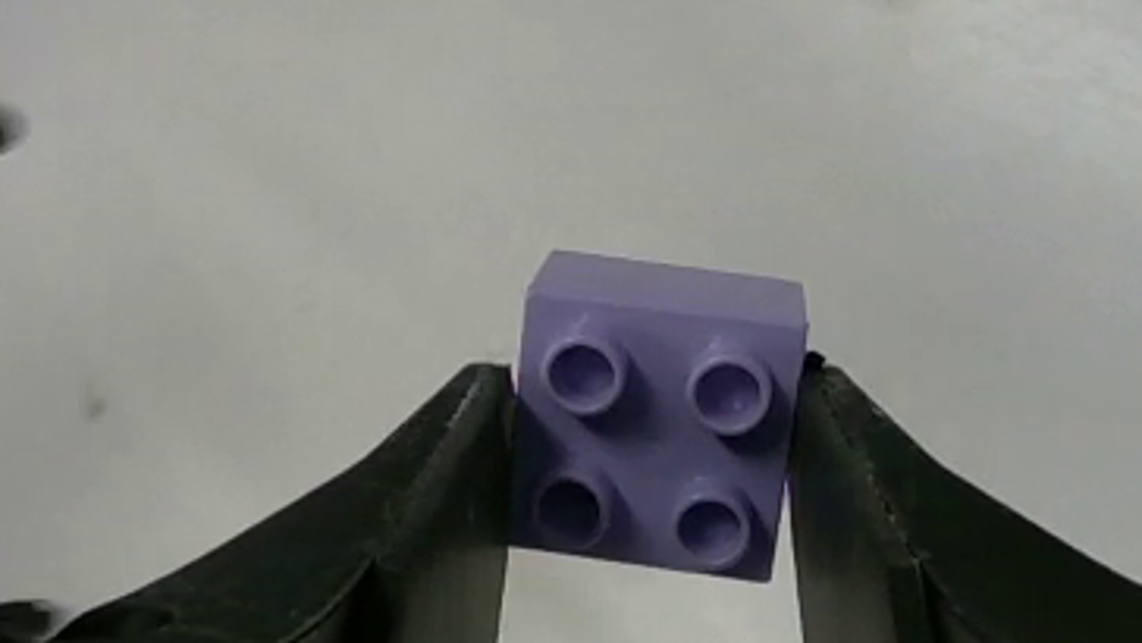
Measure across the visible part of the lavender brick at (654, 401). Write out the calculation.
Actual span ≈ 3.3 cm
Edges: (633, 563), (673, 267)
Span in pixels = √((673 - 633)² + (563 - 267)²) = 299 px
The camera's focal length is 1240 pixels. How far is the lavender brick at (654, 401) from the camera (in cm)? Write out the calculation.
Depth = focal length · actual span / span in pixels = 1240 · 3.3 / 299 = 13.7 cm
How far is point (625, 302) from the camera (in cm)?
13.2
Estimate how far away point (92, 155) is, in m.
0.54
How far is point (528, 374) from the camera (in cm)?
13.5
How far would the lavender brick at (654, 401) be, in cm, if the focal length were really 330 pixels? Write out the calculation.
Depth = focal length · actual span / span in pixels = 330 · 3.3 / 299 = 3.6 cm
